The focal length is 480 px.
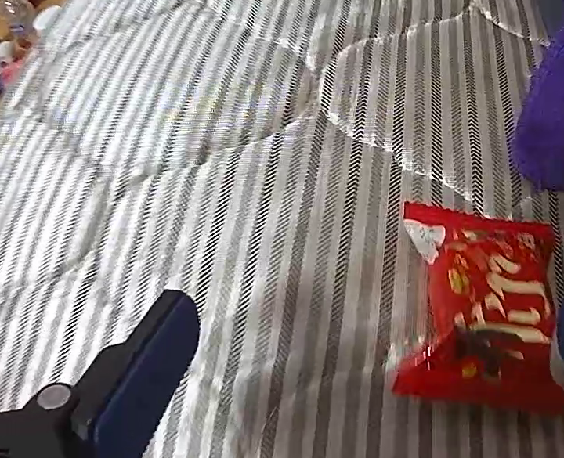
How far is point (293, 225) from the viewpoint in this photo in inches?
6.85

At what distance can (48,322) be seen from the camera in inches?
6.62

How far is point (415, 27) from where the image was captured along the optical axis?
0.214m

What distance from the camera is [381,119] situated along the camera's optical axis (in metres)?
0.190

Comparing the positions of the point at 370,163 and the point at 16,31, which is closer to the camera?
the point at 370,163

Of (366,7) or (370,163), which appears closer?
(370,163)

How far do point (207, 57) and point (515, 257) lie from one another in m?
0.165

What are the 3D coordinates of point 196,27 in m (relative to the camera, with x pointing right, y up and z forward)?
(-0.048, 0.102, 0.231)

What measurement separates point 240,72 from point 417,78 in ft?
0.263

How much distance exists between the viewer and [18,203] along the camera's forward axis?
19.5cm

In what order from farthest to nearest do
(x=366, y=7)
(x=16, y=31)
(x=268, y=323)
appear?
(x=16, y=31)
(x=366, y=7)
(x=268, y=323)

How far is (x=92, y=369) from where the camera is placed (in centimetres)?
8.7

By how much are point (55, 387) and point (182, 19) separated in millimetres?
208

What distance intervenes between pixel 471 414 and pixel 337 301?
0.190ft

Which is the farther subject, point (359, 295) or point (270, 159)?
point (270, 159)

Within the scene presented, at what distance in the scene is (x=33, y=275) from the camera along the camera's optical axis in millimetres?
178

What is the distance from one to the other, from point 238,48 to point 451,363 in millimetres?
171

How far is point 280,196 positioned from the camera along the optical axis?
0.180m

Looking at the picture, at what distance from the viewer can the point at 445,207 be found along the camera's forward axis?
0.169m

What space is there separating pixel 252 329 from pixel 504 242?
0.283 ft

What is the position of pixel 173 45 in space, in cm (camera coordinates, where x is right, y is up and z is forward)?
(-5.8, 8.9, 22.7)

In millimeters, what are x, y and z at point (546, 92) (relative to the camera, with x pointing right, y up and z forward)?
(94, 48, 149)

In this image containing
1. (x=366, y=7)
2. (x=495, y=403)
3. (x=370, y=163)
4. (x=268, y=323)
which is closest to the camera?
(x=495, y=403)
